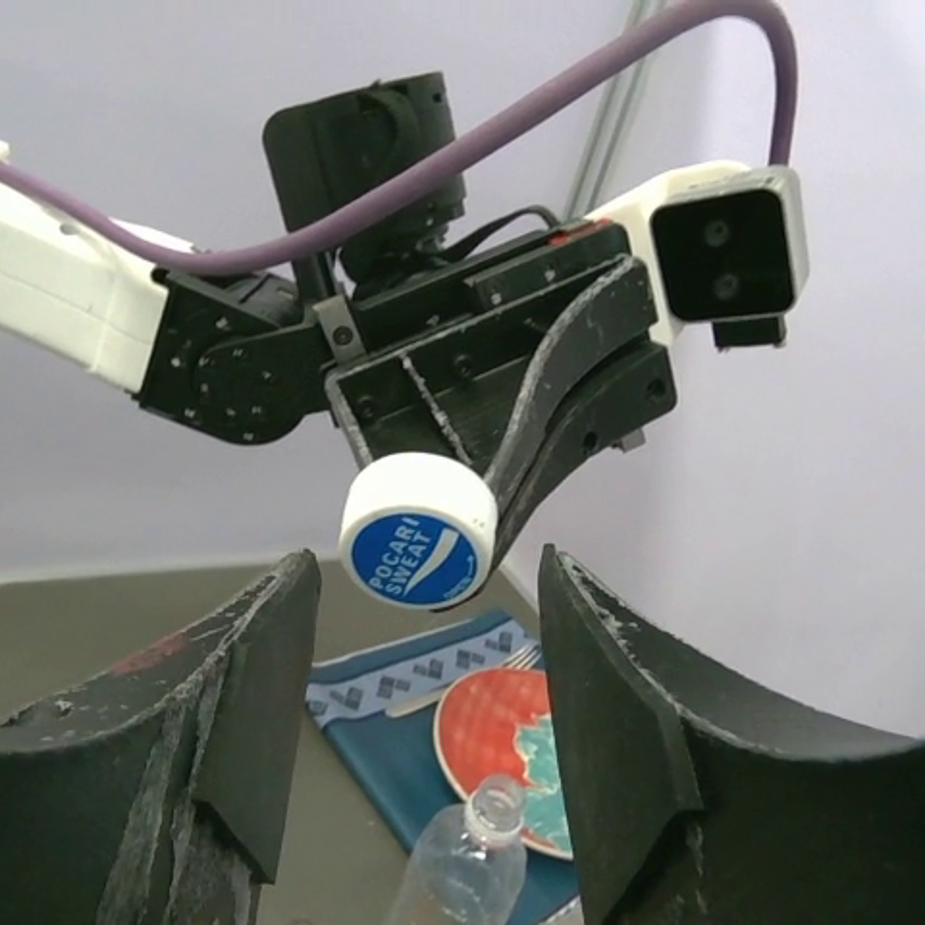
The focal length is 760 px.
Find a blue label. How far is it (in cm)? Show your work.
Pixel: (415, 559)
Opposite edges: (351, 560), (476, 560)
Apparent size = 476 - 351 = 125 px
Actual size ≈ 2.5 cm
Distance = focal length · actual size / apparent size = 760 · 2.5 / 125 = 15.2 cm
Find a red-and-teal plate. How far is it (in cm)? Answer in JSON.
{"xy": [492, 721], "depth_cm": 72.8}
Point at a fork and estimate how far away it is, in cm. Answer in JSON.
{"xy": [527, 656], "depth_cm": 84.0}
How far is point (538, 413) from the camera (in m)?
0.19
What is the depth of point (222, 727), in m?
0.08
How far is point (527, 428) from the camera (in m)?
0.18
